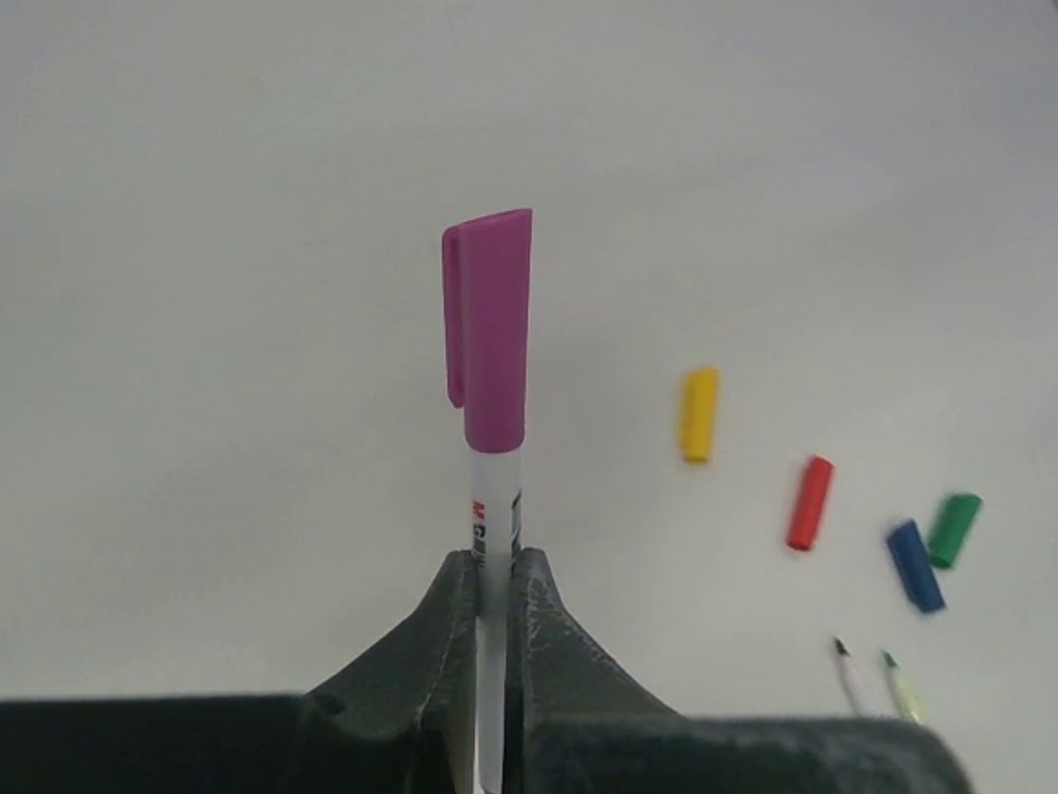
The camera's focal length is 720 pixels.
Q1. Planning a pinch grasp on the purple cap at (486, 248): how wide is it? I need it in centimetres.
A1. About 1.4 cm

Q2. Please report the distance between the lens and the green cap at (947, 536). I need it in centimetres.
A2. About 33.3 cm

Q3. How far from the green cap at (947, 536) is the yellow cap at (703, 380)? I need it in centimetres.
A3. About 14.3 cm

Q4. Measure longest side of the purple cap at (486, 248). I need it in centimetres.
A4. About 3.9 cm

